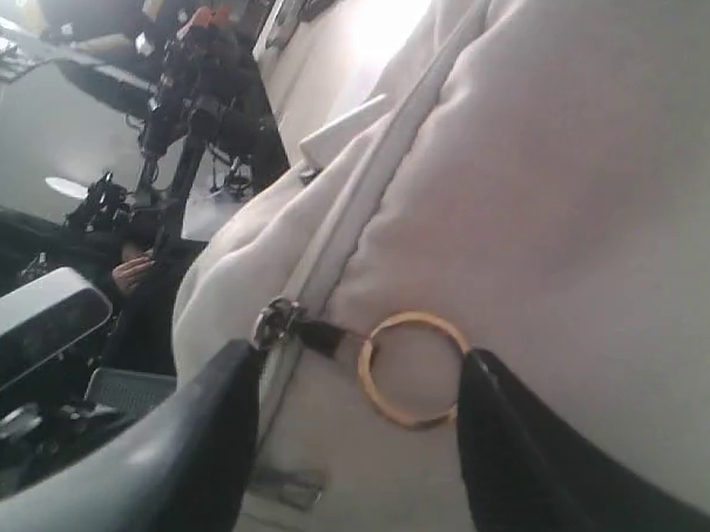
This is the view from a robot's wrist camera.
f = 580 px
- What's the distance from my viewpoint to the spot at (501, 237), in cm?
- That's 15.1 cm.
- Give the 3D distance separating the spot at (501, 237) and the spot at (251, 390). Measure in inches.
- approx 3.0 in
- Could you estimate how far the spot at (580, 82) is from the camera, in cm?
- Depth: 14.6 cm.
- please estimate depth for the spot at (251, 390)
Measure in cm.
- I'd estimate 11.3 cm.
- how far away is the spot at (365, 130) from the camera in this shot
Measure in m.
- Roughly 0.183 m from the viewpoint.
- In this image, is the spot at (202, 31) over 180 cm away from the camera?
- No
